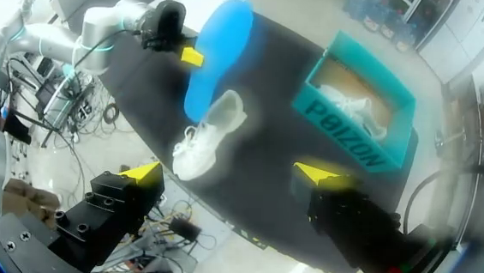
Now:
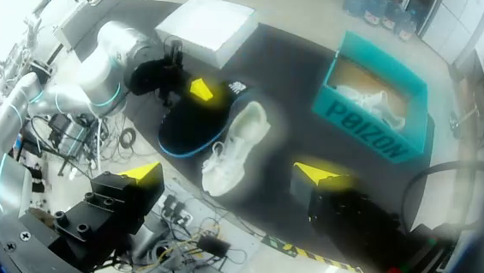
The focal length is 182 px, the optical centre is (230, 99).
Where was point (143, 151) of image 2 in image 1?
[124, 128]
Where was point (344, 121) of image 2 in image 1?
[323, 122]
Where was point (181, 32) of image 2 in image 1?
hidden
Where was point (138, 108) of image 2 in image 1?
[121, 84]
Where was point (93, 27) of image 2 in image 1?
[89, 0]
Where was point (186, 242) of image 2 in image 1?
[158, 223]
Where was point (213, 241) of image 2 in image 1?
[185, 225]
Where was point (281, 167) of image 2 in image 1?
[254, 159]
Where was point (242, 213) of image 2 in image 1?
[209, 200]
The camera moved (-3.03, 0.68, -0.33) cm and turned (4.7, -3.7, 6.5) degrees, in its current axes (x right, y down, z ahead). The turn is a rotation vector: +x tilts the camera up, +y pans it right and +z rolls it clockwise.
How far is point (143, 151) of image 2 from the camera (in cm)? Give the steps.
Same point in image 1: (124, 128)
Lens distortion: too large to triangulate
Estimated depth: about 140.7 cm
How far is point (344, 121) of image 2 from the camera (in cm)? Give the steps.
Same point in image 1: (323, 122)
Lens distortion: too large to triangulate
Estimated depth: about 46.9 cm
